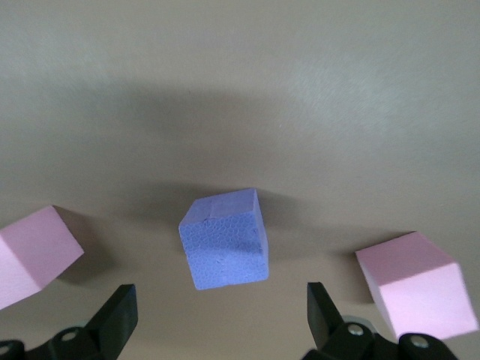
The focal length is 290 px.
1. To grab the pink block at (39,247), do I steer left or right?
left
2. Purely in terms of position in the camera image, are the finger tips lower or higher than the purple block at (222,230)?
lower
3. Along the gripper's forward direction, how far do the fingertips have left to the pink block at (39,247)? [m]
0.094 m
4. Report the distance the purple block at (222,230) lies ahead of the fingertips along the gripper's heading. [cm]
5.6 cm
